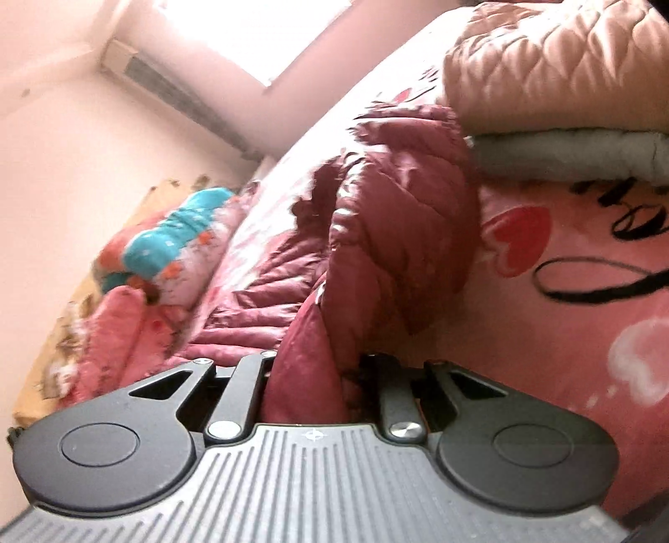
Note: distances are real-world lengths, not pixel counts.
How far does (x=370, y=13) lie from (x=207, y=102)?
149.0 centimetres

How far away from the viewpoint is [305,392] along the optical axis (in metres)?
0.079

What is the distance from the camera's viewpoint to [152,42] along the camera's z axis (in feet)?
5.634

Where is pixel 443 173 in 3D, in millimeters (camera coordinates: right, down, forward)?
(49, -45, 126)

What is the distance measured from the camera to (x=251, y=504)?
4.0cm

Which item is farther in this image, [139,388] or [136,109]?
[136,109]

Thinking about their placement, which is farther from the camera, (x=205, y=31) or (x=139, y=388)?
(x=205, y=31)

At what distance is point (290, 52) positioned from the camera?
6.202ft

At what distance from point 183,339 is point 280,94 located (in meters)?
2.012

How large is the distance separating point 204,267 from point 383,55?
1.949m

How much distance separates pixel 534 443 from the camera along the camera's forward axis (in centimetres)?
4.8

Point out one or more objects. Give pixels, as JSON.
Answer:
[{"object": "tan quilted blanket", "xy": [565, 63]}, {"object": "jacket", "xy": [397, 234]}]

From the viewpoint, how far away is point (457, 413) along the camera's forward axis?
2.45 inches

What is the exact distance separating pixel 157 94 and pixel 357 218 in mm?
2925

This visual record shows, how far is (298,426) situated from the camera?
0.061 meters

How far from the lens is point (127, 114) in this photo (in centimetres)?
204.7

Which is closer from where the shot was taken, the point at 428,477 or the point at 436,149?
the point at 428,477

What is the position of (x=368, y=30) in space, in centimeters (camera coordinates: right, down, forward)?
(25.2, -175.8, 169.1)
